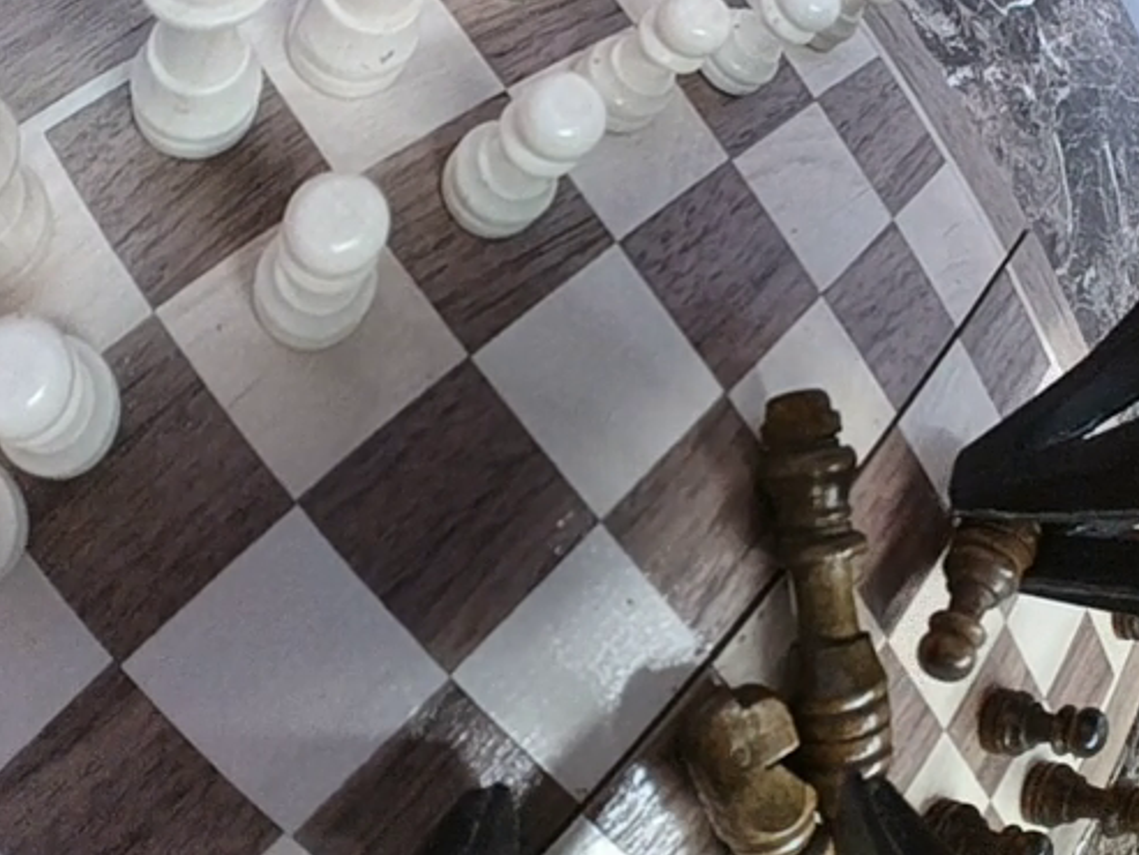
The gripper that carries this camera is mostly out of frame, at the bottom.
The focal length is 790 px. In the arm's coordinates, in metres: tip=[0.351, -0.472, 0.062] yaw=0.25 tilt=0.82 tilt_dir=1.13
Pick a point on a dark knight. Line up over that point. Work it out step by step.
Dark knight: pixel (749, 791)
Where the gripper would land: (610, 790)
Error right in the image: about 0.016 m
Error up in the image: about 0.000 m
Image right, in the arm's axes = (cos(yaw), sin(yaw)) = (cos(0.25), sin(0.25)) = (0.969, 0.247)
Image up, in the arm's axes = (-sin(yaw), cos(yaw)) = (-0.247, 0.969)
Move = error right * image right + error up * image up = 0.016 * (0.969, 0.247) + 0.000 * (-0.247, 0.969) = (0.016, 0.004) m
Goal = tip + move = (0.351, -0.472) + (0.016, 0.004) = (0.367, -0.468) m
Length of the move = sqrt(0.016^2 + 0.004^2) = 0.016 m
Already lined up (within 0.02 m)? 0.016 < 0.02, so yes
